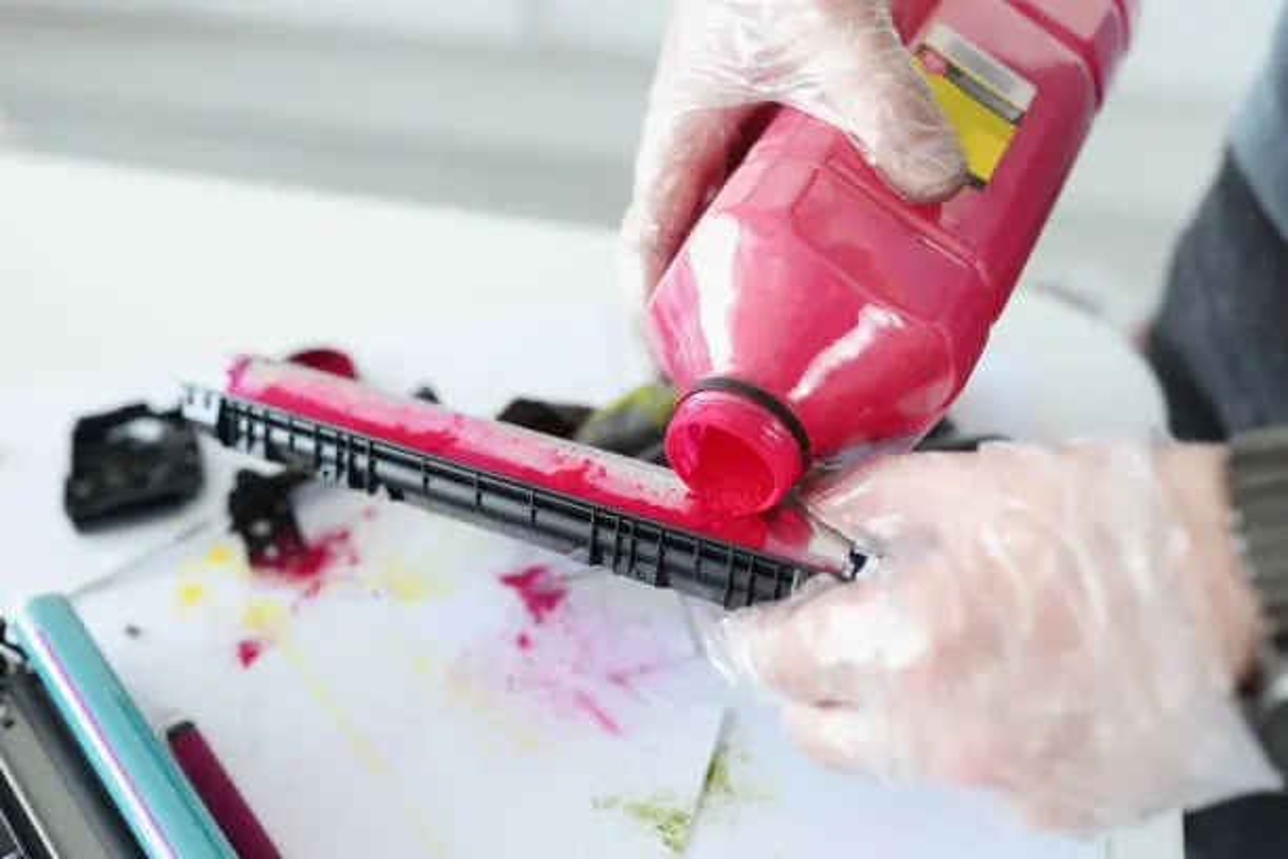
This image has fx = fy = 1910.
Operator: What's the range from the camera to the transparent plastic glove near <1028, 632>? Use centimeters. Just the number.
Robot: 55.9
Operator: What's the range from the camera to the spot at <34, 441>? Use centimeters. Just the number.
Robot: 75.4
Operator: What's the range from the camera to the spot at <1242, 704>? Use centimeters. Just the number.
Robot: 54.4
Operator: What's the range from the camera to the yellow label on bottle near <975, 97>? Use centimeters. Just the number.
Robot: 65.7
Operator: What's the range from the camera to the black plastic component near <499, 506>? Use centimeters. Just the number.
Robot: 65.5
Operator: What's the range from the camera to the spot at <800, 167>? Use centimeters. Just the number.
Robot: 62.4
